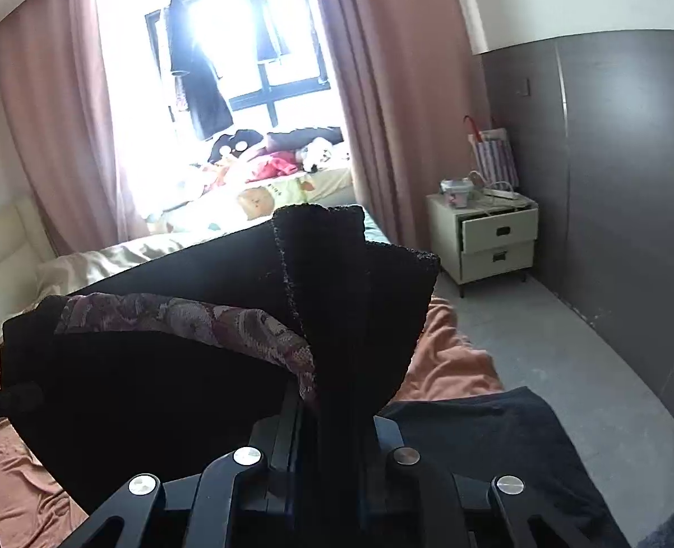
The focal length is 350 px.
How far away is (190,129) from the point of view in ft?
6.25

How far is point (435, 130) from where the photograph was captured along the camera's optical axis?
1.71 metres

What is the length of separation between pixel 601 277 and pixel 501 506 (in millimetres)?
1489

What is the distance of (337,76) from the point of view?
5.060 ft

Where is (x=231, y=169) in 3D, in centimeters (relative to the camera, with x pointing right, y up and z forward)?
(-59.6, 60.9, 192.9)

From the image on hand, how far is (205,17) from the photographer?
1.57 metres

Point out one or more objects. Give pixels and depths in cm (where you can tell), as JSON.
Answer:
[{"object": "dark wardrobe wall", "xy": [666, 206]}, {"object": "patterned purple inner band", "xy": [194, 318]}, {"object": "white nightstand", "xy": [493, 238], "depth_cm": 148.7}]

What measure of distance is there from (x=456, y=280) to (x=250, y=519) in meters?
1.62

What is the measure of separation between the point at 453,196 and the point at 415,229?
0.29 m

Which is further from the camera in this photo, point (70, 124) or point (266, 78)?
point (266, 78)

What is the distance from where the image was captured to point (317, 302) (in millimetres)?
85

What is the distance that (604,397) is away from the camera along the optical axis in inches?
35.57

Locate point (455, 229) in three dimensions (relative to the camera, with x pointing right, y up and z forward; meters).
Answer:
(0.525, 0.205, 1.514)

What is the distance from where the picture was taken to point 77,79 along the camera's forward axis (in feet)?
4.33

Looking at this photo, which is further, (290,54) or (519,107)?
(290,54)

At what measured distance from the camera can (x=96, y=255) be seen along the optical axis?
1.24m

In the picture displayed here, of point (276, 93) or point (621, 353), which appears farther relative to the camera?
point (276, 93)

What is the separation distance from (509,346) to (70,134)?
234.1 cm
